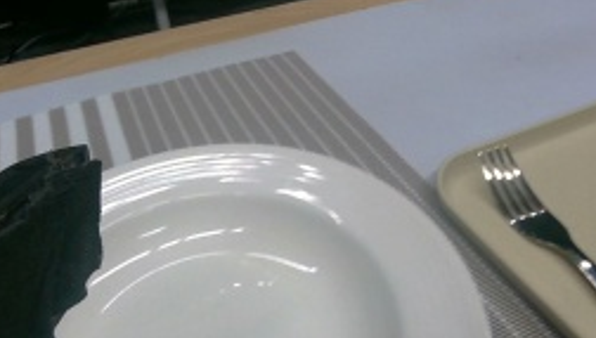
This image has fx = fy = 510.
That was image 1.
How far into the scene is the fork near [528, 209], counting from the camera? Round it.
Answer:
0.27 m
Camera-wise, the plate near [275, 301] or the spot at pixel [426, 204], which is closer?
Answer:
The plate near [275, 301]
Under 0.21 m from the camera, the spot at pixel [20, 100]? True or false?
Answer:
False
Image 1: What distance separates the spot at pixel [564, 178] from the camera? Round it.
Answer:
0.29 m
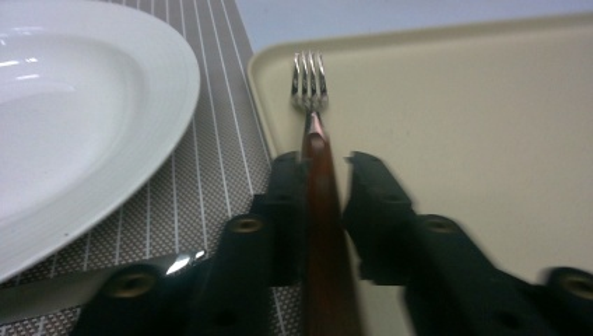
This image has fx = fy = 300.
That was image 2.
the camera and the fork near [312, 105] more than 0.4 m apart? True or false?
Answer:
False
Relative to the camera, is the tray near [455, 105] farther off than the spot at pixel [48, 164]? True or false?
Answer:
True
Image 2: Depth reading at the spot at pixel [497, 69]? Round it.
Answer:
0.24 m
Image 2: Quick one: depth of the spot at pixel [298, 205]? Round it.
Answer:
0.08 m
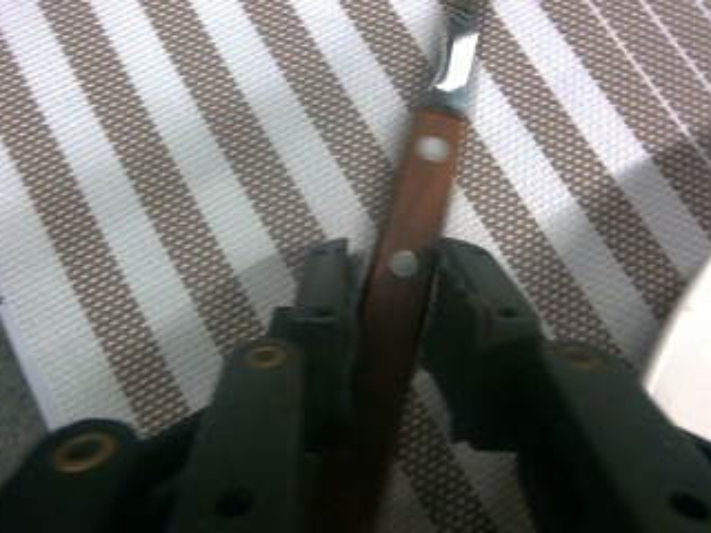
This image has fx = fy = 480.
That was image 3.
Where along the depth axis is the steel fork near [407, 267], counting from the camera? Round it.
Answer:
0.09 m
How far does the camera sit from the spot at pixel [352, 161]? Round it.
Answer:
0.12 m
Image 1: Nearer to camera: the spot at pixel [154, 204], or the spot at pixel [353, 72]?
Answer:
The spot at pixel [154, 204]
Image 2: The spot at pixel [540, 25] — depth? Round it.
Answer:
0.27 m
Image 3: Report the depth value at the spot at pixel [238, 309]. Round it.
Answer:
0.11 m
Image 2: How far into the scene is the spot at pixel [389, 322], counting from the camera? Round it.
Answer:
0.12 m
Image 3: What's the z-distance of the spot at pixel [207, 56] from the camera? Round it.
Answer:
0.12 m
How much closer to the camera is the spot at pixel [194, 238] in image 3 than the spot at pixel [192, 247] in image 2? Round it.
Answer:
0.03 m
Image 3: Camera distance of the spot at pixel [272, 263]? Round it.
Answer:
0.11 m
